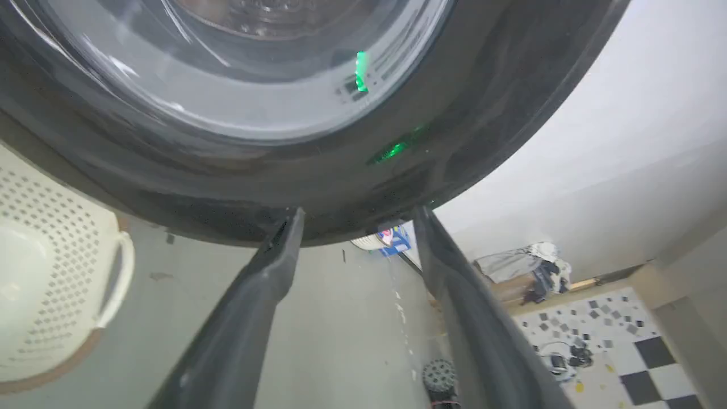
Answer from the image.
Query: Which object lies further away from the lens, pixel (126, 316) or pixel (117, 298)?
Result: Pixel (126, 316), it's more distant.
Query: How far would I have to move to get from pixel (117, 298) to pixel (69, 219) in a straight line?
Result: 14.3 cm
Query: For this image, determine the depth of pixel (103, 382).
Result: 38.7 cm.
Query: At what distance from the camera does pixel (228, 255) appear?
Result: Depth: 63.9 cm.
Query: Looking at this photo, what's the depth of pixel (175, 343)?
Result: It's about 49.8 cm away.
Query: Verify: pixel (69, 219) has smaller depth from the camera than pixel (149, 342).
Result: Yes.
